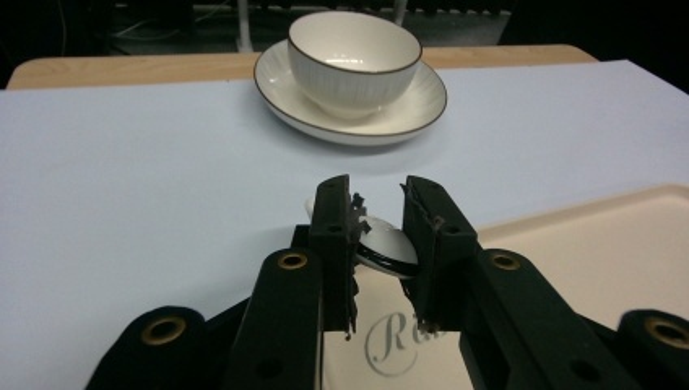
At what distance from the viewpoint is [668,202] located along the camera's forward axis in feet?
1.035

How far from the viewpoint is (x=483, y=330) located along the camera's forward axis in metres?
0.072

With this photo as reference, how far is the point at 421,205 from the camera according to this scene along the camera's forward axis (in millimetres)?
93

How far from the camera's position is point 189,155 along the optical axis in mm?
279

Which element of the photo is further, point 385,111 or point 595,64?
point 595,64

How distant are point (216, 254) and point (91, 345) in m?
0.077

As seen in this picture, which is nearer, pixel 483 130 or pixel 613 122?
pixel 483 130

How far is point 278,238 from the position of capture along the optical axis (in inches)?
9.33

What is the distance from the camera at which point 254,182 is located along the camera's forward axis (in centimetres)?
26.8

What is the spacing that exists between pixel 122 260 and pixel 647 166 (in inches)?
18.55

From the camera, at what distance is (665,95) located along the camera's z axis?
1.569ft

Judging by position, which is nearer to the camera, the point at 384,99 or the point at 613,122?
the point at 384,99

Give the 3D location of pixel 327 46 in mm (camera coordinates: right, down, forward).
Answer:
(-15, -140, 333)

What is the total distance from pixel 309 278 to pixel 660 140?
0.495 m

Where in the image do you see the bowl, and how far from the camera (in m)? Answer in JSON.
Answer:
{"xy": [355, 52], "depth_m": 0.342}

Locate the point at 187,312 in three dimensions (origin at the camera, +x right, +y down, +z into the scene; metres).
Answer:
(-0.028, 0.021, 0.062)

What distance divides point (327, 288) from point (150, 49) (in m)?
1.829

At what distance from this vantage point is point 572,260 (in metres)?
0.253
